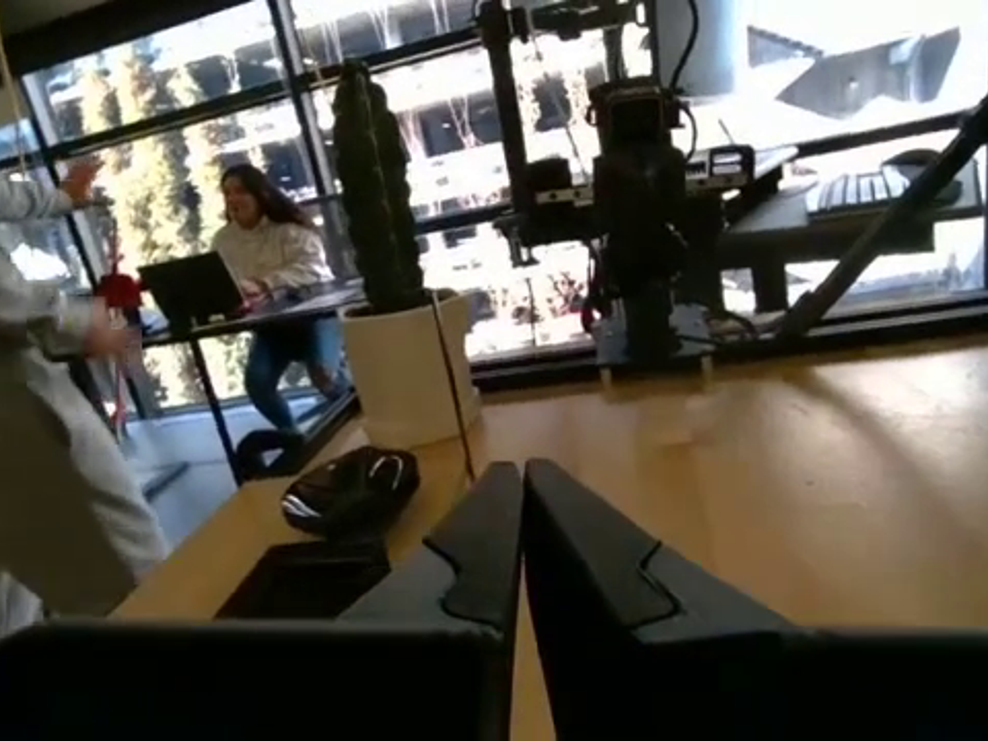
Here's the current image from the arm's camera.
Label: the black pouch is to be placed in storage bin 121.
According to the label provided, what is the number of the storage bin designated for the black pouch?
The black pouch is designated for storage bin 121.
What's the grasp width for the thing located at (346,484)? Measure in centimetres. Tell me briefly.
For the thing located at (346,484), the width is 9.0 cm.
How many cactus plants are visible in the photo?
One cactus
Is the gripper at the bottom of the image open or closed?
Closed
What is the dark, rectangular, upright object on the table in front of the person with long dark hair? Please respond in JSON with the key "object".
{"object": "laptop"}
